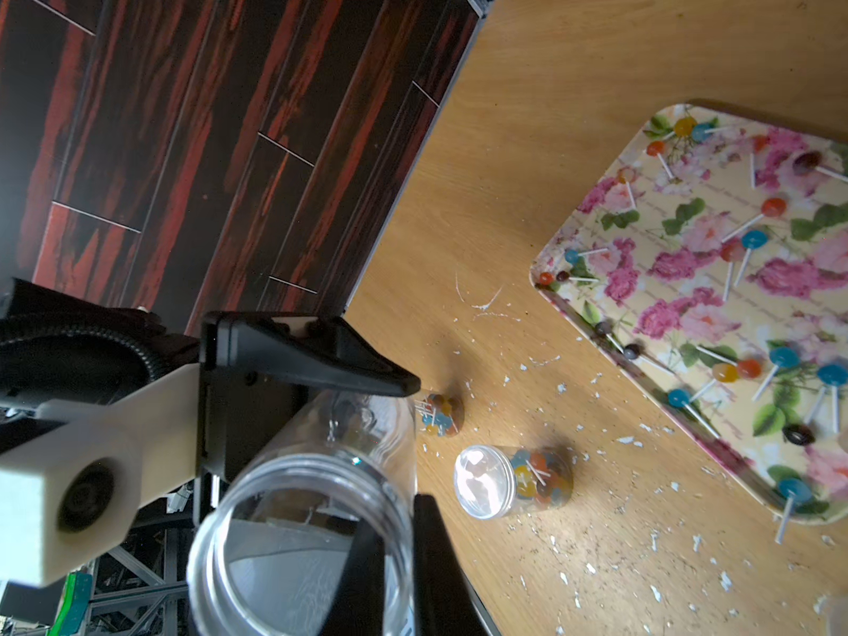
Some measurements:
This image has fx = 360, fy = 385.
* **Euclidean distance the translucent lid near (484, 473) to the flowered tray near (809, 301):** 10.5 inches
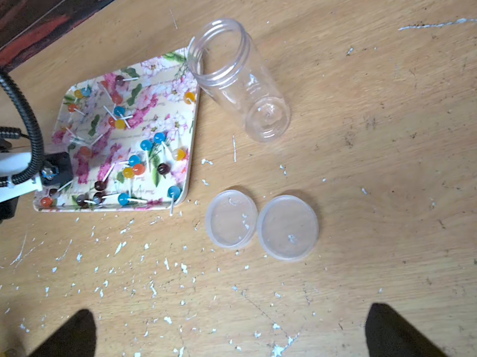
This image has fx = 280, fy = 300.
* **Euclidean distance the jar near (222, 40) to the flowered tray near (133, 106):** 9.5 inches
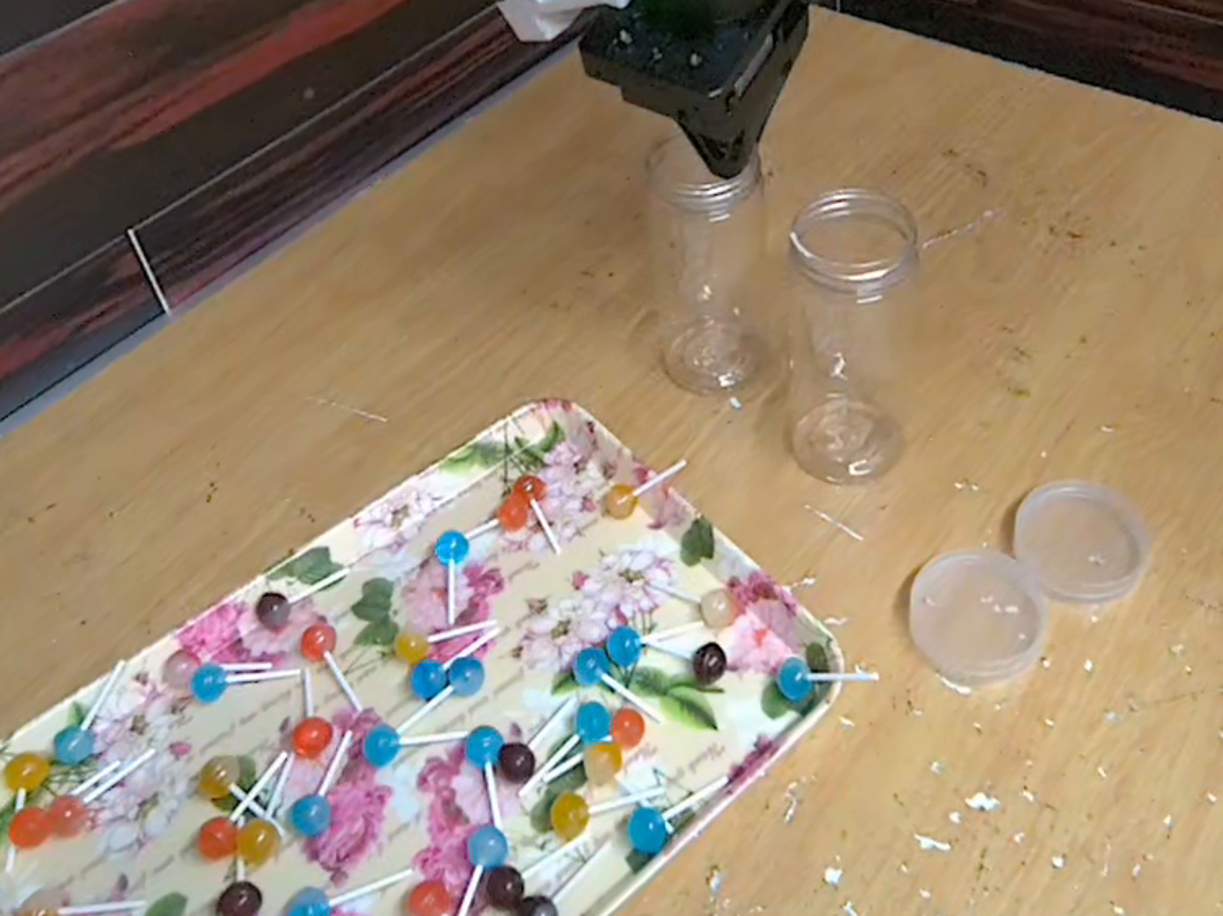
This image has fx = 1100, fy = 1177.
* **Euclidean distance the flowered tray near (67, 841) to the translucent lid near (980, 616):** 14.2 inches
